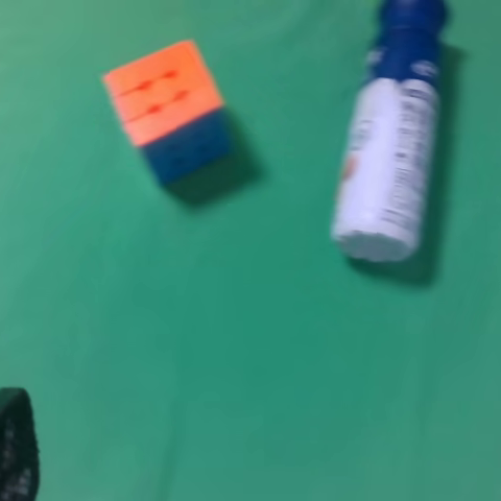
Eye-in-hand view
1. Move the jaws to point at the cube: how far each way?
0.041 m left and 0.014 m up.
2. In the approach direction, what's the distance between the fingertips and the cube?
0.282 m.
